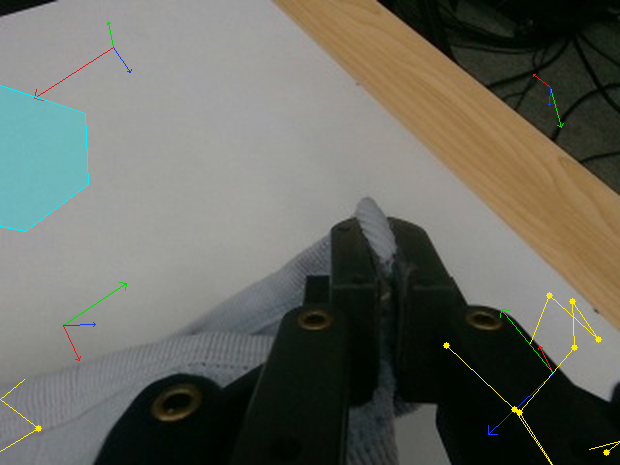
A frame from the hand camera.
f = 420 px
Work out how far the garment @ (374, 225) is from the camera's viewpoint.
About 4.4 in.

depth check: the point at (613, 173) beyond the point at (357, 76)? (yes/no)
Yes.

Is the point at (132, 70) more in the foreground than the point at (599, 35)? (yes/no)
Yes.

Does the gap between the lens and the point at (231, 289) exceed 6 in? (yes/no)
Yes.

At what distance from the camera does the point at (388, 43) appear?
About 13.5 in.

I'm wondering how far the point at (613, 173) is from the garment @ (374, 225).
About 50.6 in.

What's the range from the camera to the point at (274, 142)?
About 10.2 in.

